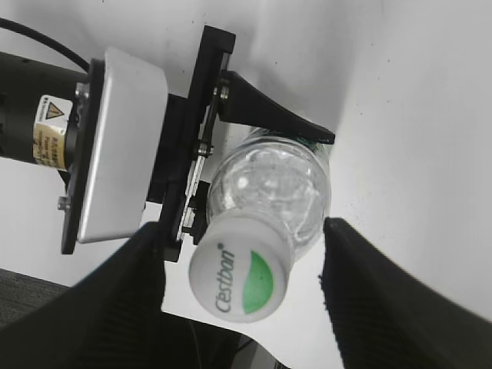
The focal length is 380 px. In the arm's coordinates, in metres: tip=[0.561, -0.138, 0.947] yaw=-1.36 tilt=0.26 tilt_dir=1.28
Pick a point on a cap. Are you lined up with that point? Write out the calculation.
Cap: at (239, 275)
Spot straight below the gripper: (243, 249)
Offset right in the picture ≈ 0.000 m
Offset up in the picture ≈ -0.003 m
Picture right, in the arm's axes = (cos(yaw), sin(yaw)) = (cos(-1.36), sin(-1.36)) = (0.209, -0.978)
Picture up, in the arm's axes = (-sin(yaw), cos(yaw)) = (0.978, 0.209)
Move = offset right × picture right + offset up × picture up = 0.000 × (0.209, -0.978) + (-0.003) × (0.978, 0.209) = (-0.003, -0.001) m
Goal = tip + move = (0.561, -0.138) + (-0.003, -0.001) = (0.558, -0.139) m
Distance to move = √((-0.003)² + (-0.001)²) = 0.003 m
Lined up (within 0.02 m)? 0.003 < 0.02, so yes
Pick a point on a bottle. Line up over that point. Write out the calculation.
Bottle: at (273, 188)
Spot straight below the gripper: (243, 249)
Offset right in the picture ≈ 0.003 m
Offset up in the picture ≈ 0.006 m
Picture right, in the arm's axes = (cos(yaw), sin(yaw)) = (cos(-1.36), sin(-1.36)) = (0.209, -0.978)
Picture up, in the arm's axes = (-sin(yaw), cos(yaw)) = (0.978, 0.209)
Move = offset right × picture right + offset up × picture up = 0.003 × (0.209, -0.978) + 0.006 × (0.978, 0.209) = (0.006, -0.002) m
Goal = tip + move = (0.561, -0.138) + (0.006, -0.002) = (0.567, -0.140) m
Distance to move = √(0.006² + (-0.002)²) = 0.006 m
Lined up already (within 0.02 m)? 0.006 < 0.02, so yes
